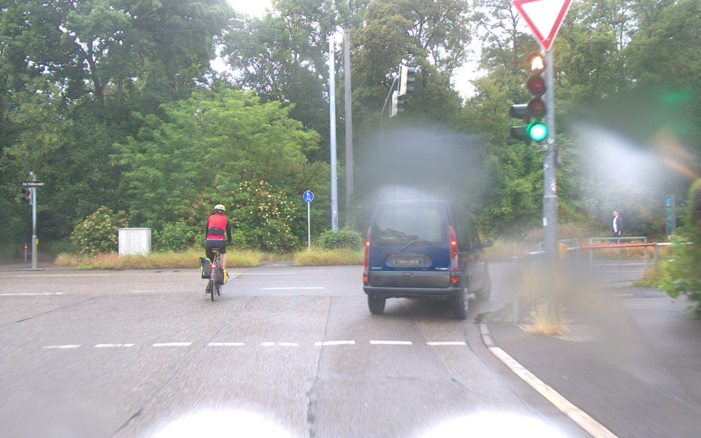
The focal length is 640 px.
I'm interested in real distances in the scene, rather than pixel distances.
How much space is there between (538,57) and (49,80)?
104 feet

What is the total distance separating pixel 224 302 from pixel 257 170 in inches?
749

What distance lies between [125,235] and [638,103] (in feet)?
80.2

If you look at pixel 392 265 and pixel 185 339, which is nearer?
pixel 185 339

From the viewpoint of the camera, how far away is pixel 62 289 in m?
15.2

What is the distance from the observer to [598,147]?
33.3 metres

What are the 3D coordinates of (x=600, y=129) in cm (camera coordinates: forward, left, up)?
(3830, -1489, 506)

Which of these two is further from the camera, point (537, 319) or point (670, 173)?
point (670, 173)

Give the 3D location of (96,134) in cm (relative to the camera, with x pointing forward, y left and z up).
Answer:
(3166, 1253, 398)

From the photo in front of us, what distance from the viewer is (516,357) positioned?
22.9 feet

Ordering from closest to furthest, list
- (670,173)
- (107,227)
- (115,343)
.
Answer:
(115,343)
(107,227)
(670,173)

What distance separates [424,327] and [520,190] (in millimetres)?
22468

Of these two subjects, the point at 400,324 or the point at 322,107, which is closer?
the point at 400,324

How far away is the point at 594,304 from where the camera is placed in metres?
10.3

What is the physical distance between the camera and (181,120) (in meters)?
30.0

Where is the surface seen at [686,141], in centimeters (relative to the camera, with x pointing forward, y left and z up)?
(3305, -1726, 378)

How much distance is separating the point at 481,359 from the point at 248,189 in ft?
78.8

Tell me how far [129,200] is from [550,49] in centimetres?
2691

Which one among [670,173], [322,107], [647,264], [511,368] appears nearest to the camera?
[511,368]

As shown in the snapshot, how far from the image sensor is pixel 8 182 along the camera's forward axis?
116 ft

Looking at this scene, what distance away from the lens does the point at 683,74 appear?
30.9 metres

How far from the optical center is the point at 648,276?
14220 mm

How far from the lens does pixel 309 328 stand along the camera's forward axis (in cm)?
915
